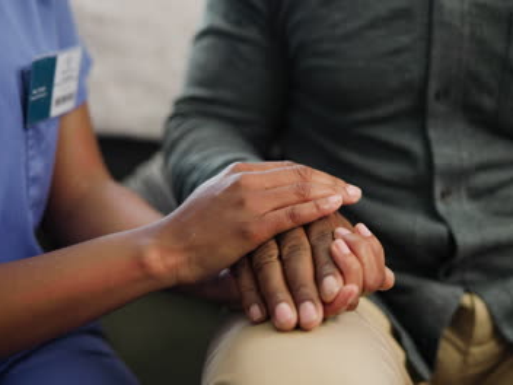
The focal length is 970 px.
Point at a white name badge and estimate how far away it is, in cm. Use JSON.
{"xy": [53, 85], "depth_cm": 89.1}
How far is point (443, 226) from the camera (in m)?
0.961
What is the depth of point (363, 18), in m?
0.968
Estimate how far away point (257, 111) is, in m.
1.068
